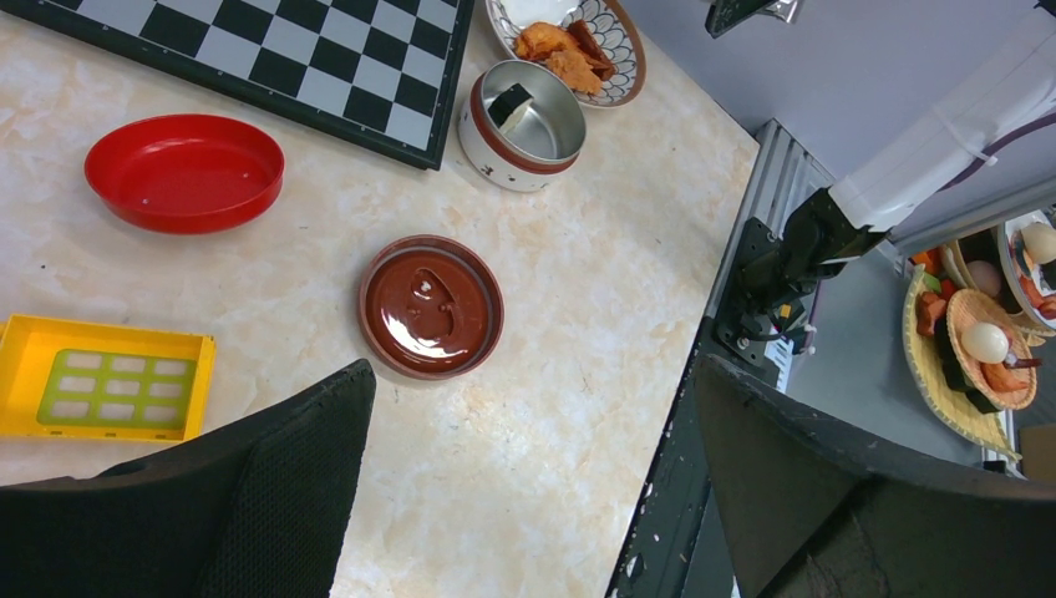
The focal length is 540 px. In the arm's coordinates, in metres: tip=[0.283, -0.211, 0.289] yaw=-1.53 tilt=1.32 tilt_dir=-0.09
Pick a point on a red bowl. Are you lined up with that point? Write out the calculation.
Red bowl: at (188, 222)
Going straight down, the gripper lands at: (366, 471)
Offset right in the picture ≈ -0.132 m
Offset up in the picture ≈ 0.129 m
Picture right, in the arm's axes = (cos(yaw), sin(yaw)) = (cos(-1.53), sin(-1.53)) = (0.041, -0.999)
Picture up, in the arm's axes = (-sin(yaw), cos(yaw)) = (0.999, 0.041)
Move = offset right × picture right + offset up × picture up = -0.132 × (0.041, -0.999) + 0.129 × (0.999, 0.041) = (0.123, 0.137) m
New position = tip + move = (0.283, -0.211) + (0.123, 0.137) = (0.406, -0.074) m
Length of the move = √(0.123² + 0.137²) = 0.184 m
Lined up (within 0.02 m)? 0.184 ≥ 0.02, so no
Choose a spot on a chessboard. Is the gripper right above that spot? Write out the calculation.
Chessboard: at (311, 62)
Going straight down, the gripper lands at: (366, 471)
Offset right in the picture ≈ -0.089 m
Offset up in the picture ≈ 0.311 m
Picture right, in the arm's axes = (cos(yaw), sin(yaw)) = (cos(-1.53), sin(-1.53)) = (0.041, -0.999)
Picture up, in the arm's axes = (-sin(yaw), cos(yaw)) = (0.999, 0.041)
Move = offset right × picture right + offset up × picture up = -0.089 × (0.041, -0.999) + 0.311 × (0.999, 0.041) = (0.307, 0.102) m
New position = tip + move = (0.283, -0.211) + (0.307, 0.102) = (0.590, -0.109) m
Length of the move = √(0.307² + 0.102²) = 0.324 m
Lined up (within 0.02 m)? 0.324 ≥ 0.02, so no
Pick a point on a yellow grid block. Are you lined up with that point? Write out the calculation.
Yellow grid block: at (106, 393)
Going straight down, the gripper lands at: (366, 471)
Offset right in the picture ≈ -0.159 m
Offset up in the picture ≈ 0.036 m
Picture right, in the arm's axes = (cos(yaw), sin(yaw)) = (cos(-1.53), sin(-1.53)) = (0.041, -0.999)
Picture up, in the arm's axes = (-sin(yaw), cos(yaw)) = (0.999, 0.041)
Move = offset right × picture right + offset up × picture up = -0.159 × (0.041, -0.999) + 0.036 × (0.999, 0.041) = (0.029, 0.160) m
New position = tip + move = (0.283, -0.211) + (0.029, 0.160) = (0.312, -0.051) m
Length of the move = √(0.029² + 0.160²) = 0.163 m
Lined up (within 0.02 m)? 0.163 ≥ 0.02, so no
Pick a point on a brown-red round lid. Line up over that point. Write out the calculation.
Brown-red round lid: at (431, 308)
Going straight down, the gripper lands at: (366, 471)
Offset right in the picture ≈ 0.034 m
Offset up in the picture ≈ 0.127 m
Picture right, in the arm's axes = (cos(yaw), sin(yaw)) = (cos(-1.53), sin(-1.53)) = (0.041, -0.999)
Picture up, in the arm's axes = (-sin(yaw), cos(yaw)) = (0.999, 0.041)
Move = offset right × picture right + offset up × picture up = 0.034 × (0.041, -0.999) + 0.127 × (0.999, 0.041) = (0.128, -0.029) m
New position = tip + move = (0.283, -0.211) + (0.128, -0.029) = (0.411, -0.240) m
Length of the move = √(0.128² + (-0.029)²) = 0.131 m
Lined up before moving (within 0.02 m)? 0.131 ≥ 0.02, so no
